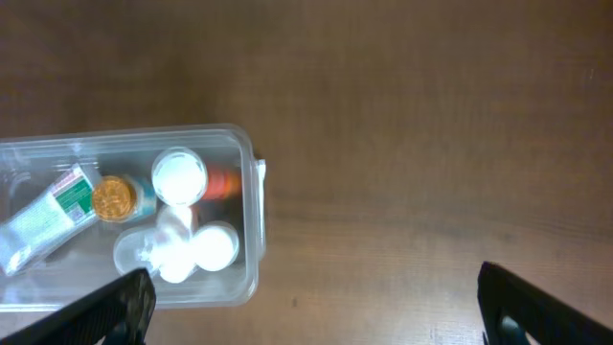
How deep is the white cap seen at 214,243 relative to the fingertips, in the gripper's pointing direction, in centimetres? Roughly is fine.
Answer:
About 10 centimetres.
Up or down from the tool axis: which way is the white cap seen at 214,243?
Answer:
Down.
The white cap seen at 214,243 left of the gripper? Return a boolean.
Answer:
True
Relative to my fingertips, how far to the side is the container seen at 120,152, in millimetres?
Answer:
208 millimetres left.
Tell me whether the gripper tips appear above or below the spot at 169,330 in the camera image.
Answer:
Above.
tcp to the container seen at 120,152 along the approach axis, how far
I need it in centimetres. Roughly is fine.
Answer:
About 25 centimetres.
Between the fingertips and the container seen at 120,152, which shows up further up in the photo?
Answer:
The container seen at 120,152.
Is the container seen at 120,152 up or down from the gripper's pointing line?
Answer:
Down.
